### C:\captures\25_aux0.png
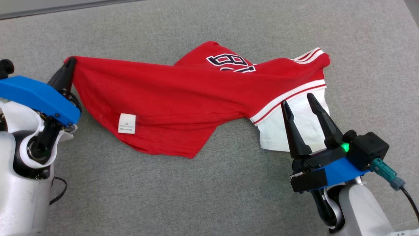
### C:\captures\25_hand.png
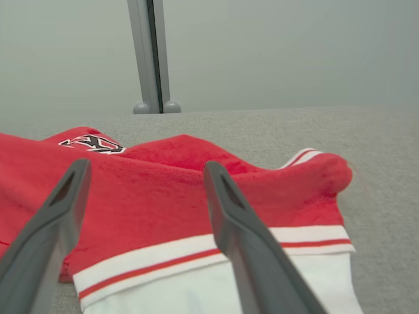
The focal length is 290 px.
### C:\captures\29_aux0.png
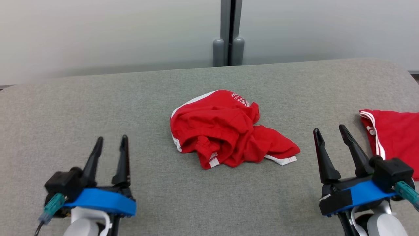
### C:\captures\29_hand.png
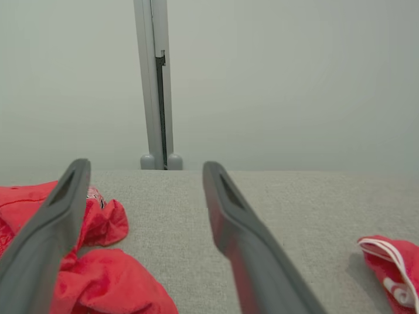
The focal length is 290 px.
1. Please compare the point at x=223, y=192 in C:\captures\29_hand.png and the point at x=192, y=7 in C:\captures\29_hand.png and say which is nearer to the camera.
point at x=223, y=192 in C:\captures\29_hand.png
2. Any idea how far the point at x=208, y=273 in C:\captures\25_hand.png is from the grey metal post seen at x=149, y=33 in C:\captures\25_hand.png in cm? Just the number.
52.4
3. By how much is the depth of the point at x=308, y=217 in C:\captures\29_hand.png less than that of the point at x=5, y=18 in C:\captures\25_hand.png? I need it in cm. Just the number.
16.0
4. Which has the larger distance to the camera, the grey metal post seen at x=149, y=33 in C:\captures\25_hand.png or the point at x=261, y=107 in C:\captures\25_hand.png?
point at x=261, y=107 in C:\captures\25_hand.png
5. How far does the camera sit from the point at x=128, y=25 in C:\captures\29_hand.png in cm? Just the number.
58.4
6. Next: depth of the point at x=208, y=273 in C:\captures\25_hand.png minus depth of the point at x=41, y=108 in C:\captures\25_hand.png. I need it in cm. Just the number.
-46.3
